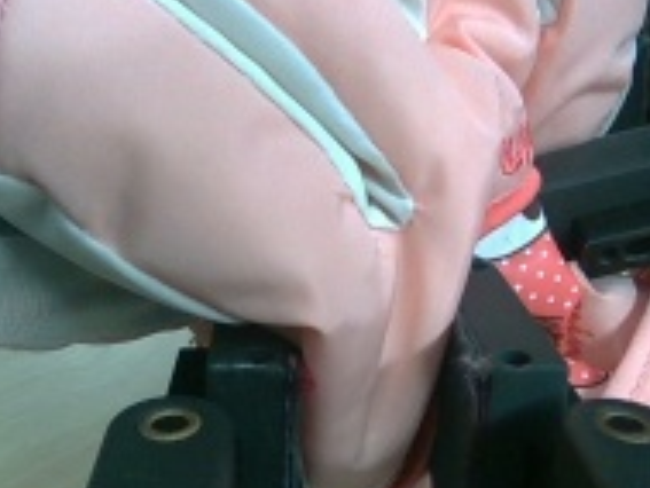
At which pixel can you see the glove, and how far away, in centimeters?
(245,132), 7.5 centimeters

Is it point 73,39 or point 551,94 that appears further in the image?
point 551,94

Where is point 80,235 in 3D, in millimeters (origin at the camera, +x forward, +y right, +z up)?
(76, -25, 1)

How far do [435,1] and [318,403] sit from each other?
1.89 inches

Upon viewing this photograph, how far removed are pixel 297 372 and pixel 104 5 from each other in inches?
1.68

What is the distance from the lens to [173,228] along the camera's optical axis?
2.97 inches

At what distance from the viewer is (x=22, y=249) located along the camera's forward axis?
84mm

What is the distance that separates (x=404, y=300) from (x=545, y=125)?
3.6 centimetres

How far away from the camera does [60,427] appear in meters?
0.275

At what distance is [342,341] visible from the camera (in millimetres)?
82

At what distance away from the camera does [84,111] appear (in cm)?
7.1

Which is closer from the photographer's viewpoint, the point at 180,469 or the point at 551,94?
the point at 180,469

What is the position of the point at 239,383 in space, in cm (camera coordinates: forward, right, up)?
(7.8, -0.9, -1.5)

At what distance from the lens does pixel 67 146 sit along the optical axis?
0.072m

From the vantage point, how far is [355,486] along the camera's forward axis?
9.3 centimetres

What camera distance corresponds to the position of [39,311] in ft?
0.285
